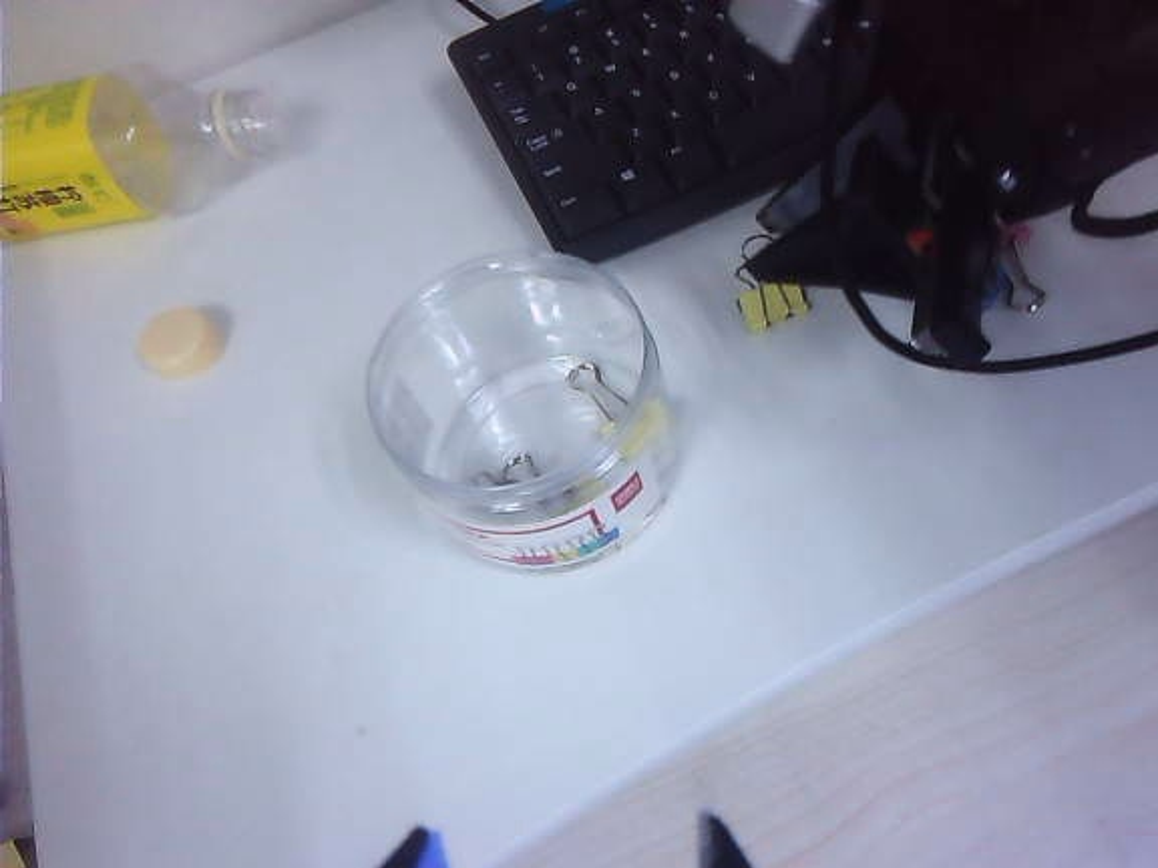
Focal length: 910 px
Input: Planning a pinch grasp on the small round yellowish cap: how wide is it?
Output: 1.3 in
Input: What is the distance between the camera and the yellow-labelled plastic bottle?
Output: 16.6 in
